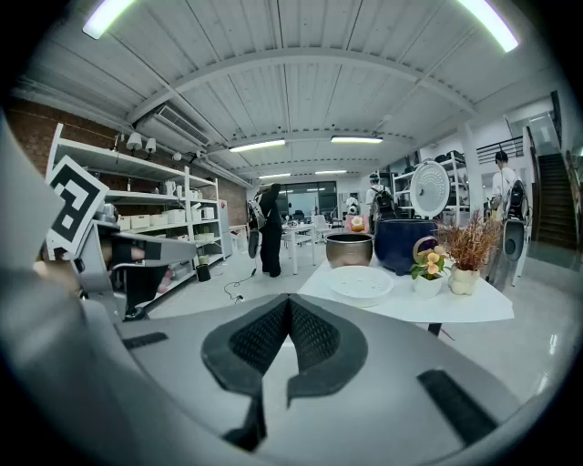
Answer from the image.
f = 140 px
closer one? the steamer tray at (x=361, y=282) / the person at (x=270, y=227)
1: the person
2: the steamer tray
2

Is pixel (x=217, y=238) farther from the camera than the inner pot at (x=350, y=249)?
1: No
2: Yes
2

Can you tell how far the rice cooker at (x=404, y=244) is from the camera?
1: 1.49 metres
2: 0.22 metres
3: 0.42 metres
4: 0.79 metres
3

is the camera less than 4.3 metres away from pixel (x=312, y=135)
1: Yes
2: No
1

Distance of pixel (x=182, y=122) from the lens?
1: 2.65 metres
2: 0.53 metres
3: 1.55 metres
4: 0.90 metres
3

